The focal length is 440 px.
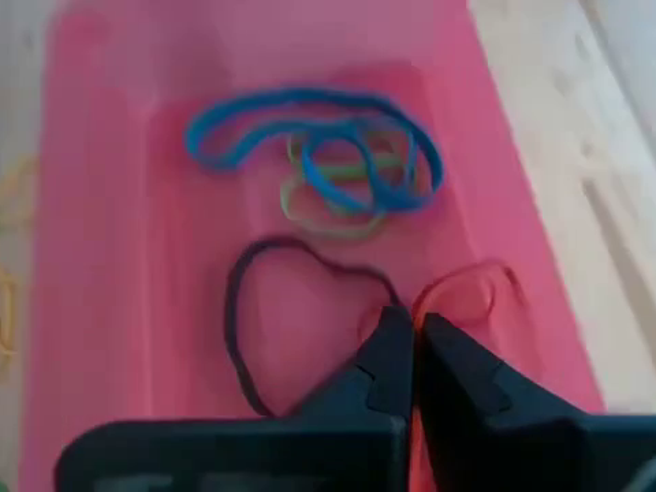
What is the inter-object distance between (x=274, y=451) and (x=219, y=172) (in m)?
0.228

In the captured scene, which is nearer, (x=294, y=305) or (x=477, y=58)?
(x=294, y=305)

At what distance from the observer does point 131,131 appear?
0.874ft

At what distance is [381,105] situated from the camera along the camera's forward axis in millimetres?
245

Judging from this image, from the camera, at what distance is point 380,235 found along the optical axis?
0.226 metres

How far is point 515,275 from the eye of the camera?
0.211m

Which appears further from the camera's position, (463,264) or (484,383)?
(463,264)

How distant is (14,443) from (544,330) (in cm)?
24.9

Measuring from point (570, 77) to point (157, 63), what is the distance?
23.9cm

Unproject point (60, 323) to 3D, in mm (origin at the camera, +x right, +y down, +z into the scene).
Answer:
(-130, 38, 232)

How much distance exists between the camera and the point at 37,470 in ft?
0.687

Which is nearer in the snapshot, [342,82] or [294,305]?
[294,305]

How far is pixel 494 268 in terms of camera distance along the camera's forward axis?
212 millimetres

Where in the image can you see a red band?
(444, 286)

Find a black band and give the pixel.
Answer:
[234,304]

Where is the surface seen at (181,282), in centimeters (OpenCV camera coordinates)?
(-7.3, 1.8, 23.1)

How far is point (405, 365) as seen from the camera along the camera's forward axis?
73 millimetres

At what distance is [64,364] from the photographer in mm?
225

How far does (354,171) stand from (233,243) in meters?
0.074
